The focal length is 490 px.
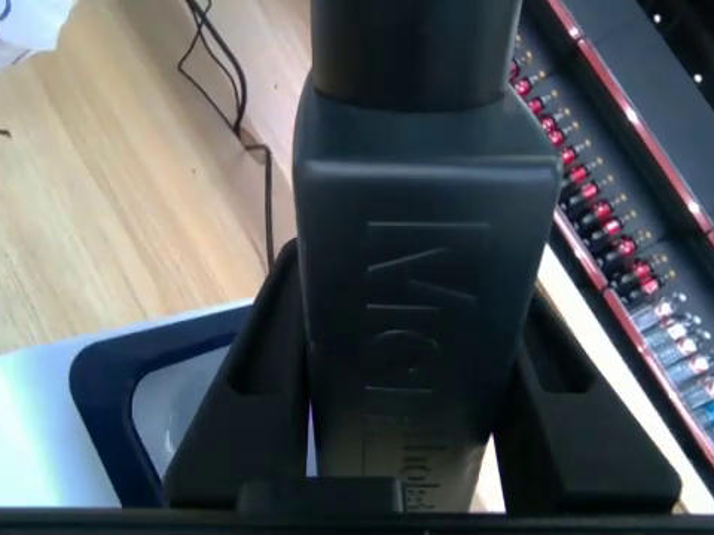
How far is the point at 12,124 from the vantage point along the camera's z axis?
0.223 metres

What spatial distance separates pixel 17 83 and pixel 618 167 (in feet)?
6.351

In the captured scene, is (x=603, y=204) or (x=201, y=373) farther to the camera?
(x=603, y=204)

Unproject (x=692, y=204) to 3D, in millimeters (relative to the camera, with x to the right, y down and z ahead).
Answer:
(1165, -219, 1686)

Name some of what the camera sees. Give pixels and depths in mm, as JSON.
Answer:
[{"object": "scanner", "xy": [48, 416], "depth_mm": 102}]

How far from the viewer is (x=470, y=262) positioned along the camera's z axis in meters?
0.064

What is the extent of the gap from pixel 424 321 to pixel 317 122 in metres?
0.032

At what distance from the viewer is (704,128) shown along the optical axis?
5.837 feet

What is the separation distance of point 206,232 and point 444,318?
271 millimetres

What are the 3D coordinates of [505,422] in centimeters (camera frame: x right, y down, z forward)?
(2.6, 2.7, 8.6)

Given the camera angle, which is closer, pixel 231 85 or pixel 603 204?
pixel 231 85

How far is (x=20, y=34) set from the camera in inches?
7.36

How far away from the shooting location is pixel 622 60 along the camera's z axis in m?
1.802

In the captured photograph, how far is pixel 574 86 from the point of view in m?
1.810

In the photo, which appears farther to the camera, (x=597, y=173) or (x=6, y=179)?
(x=597, y=173)

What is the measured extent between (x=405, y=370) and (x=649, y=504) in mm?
36

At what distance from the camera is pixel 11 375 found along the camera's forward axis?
0.103 metres

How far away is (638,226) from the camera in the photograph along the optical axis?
176.8cm
